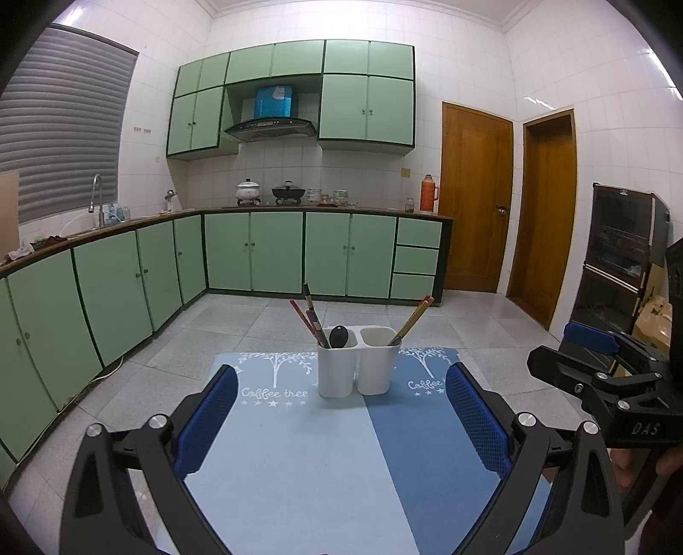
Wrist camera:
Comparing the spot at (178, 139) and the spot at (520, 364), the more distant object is the spot at (178, 139).
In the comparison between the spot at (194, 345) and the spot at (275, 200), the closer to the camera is the spot at (194, 345).
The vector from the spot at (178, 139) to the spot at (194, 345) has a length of 196 centimetres.
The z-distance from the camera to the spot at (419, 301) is 221 centimetres.
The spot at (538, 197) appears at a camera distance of 212 centimetres.
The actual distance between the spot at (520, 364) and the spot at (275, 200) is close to 251 centimetres.
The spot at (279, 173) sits 238 centimetres from the camera.
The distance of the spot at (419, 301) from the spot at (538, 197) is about 184 centimetres.
